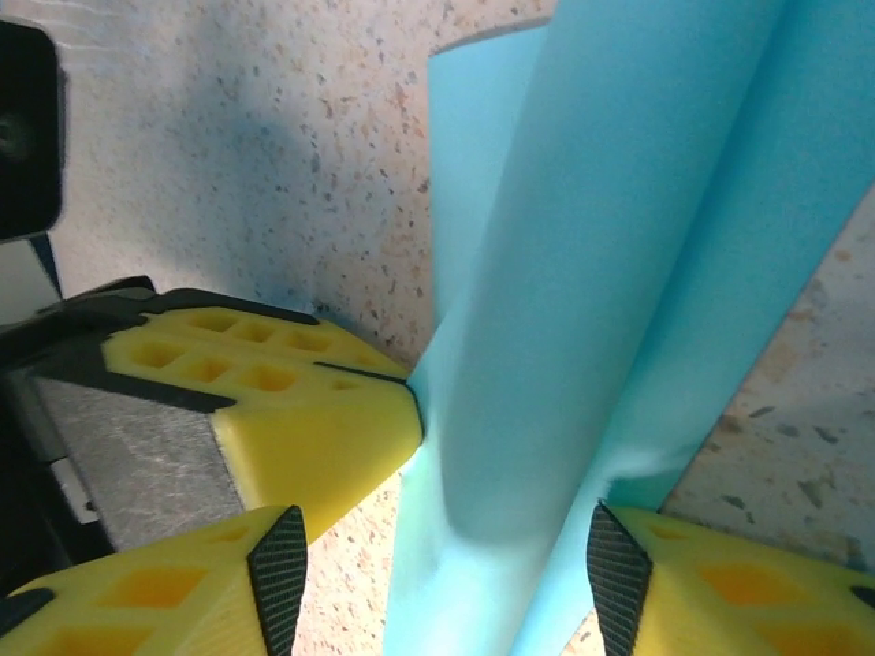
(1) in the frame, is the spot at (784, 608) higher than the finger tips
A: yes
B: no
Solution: B: no
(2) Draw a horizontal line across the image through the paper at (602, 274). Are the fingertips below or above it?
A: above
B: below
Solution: B: below
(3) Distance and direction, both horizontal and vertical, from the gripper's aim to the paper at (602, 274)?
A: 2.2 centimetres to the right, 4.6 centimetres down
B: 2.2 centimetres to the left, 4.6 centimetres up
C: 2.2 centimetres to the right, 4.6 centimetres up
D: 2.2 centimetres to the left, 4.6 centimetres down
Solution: C: 2.2 centimetres to the right, 4.6 centimetres up
